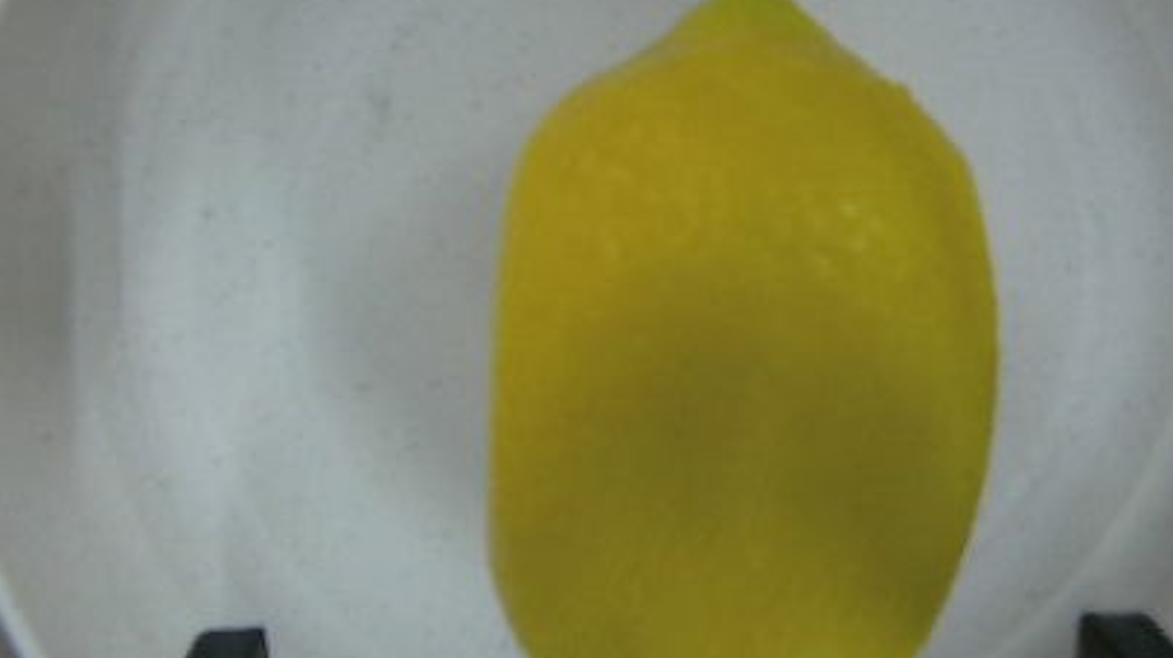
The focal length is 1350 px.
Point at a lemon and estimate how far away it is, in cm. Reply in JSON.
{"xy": [749, 312], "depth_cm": 13.8}
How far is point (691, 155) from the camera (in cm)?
14.1
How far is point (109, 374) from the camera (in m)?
0.19
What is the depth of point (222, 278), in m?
0.19
